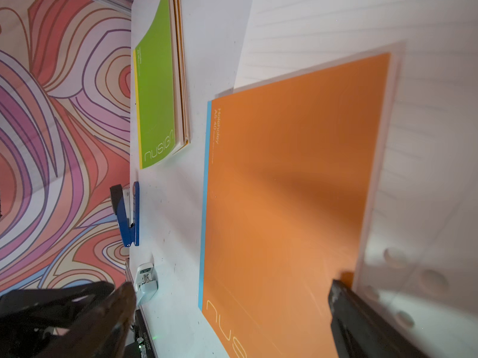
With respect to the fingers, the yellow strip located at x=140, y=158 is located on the left.
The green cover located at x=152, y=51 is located 352 mm from the end effector's fingertips.
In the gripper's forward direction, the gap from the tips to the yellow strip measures 269 mm.
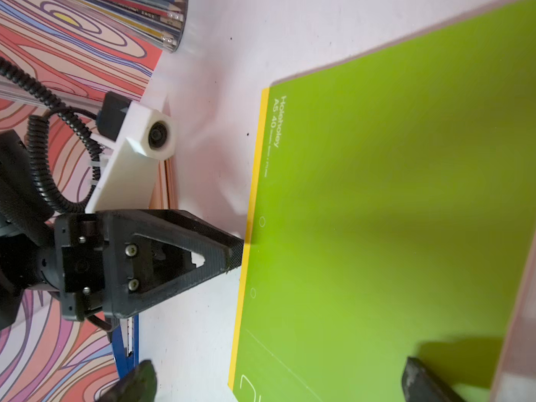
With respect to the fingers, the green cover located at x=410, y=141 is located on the right.
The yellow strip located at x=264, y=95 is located 167 mm from the end effector's fingertips.
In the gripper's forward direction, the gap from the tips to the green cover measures 43 mm.
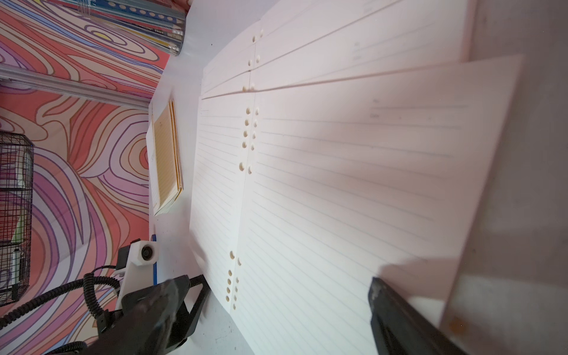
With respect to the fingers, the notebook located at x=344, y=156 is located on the right.
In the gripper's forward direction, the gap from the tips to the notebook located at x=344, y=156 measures 48 mm.
